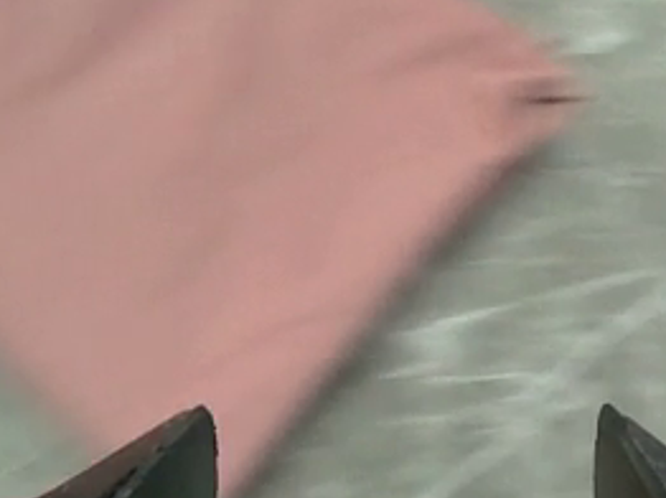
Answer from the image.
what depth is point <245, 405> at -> About 325 millimeters.
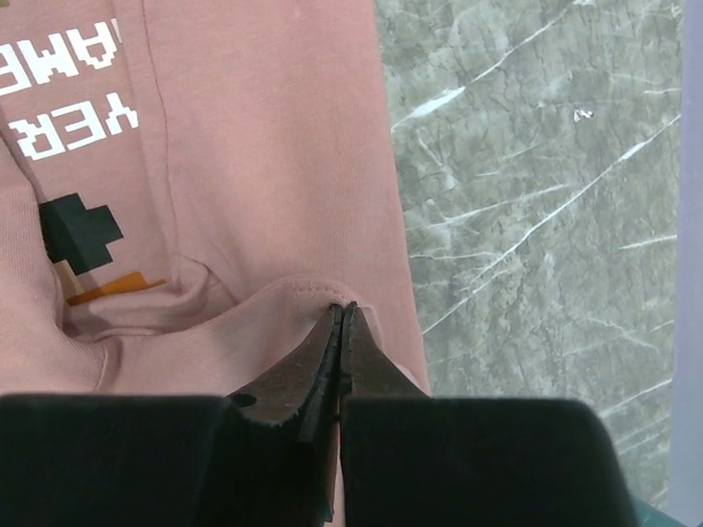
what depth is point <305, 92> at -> About 178 millimeters.
